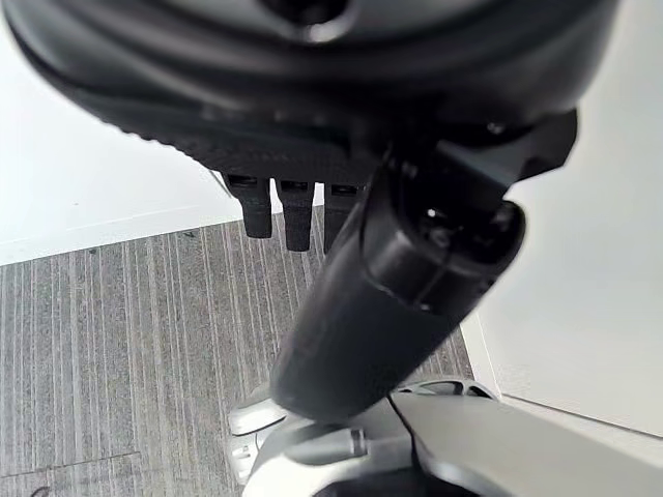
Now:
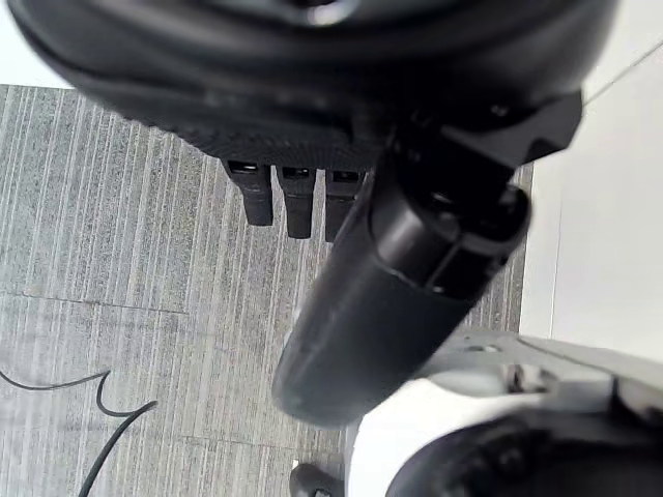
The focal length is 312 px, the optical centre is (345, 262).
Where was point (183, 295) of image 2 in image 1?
[131, 434]
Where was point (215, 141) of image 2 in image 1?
on the gripper
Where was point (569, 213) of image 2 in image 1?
hidden
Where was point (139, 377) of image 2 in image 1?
out of view
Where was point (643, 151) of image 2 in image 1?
hidden
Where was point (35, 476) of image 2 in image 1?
out of view
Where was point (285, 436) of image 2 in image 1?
out of view
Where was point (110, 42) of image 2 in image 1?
on the gripper
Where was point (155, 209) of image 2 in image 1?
[88, 355]
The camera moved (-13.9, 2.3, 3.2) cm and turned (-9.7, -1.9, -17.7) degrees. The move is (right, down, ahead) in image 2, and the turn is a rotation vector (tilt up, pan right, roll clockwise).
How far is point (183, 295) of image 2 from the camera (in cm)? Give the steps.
Same point in image 1: (131, 434)
Lens distortion: small
Corrected for the turn = (131, 434) rotated by (9.7, 1.9, 17.7) degrees = (126, 304)
Disparity in x = 126 - 183 = -57 px
Pixels from centre = 126 - 345 = -219 px
Depth = (focal length * move right - pixels from centre * move ahead) / disparity = (312 * (-13.9) - (-219) * 3.2) / (-57) = (-4336.8 - (-700.8)) / (-57) = -3636 / (-57) = 63.8 cm
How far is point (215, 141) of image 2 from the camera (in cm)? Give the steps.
Same point in image 1: it moves with the camera, so can't triangulate
Depth by eye ~ 6.5 cm
